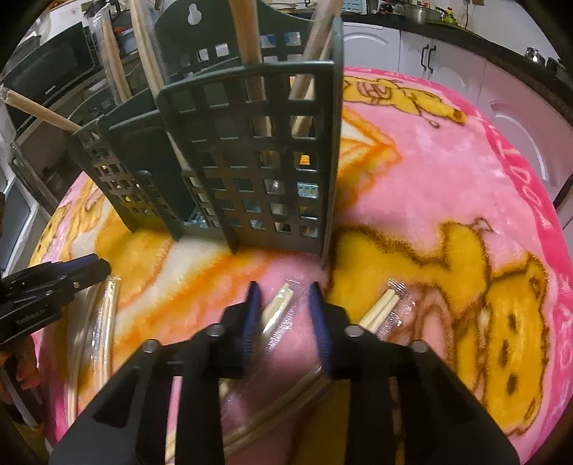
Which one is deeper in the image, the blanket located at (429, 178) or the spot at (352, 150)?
the spot at (352, 150)

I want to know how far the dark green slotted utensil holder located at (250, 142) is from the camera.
about 7.5 centimetres

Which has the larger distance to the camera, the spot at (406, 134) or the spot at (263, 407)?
the spot at (406, 134)

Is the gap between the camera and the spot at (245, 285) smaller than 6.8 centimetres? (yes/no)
no

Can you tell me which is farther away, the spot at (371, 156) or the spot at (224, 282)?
the spot at (371, 156)

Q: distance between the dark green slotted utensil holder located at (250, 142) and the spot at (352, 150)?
about 14.3 centimetres

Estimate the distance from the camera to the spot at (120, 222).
about 17.7 centimetres

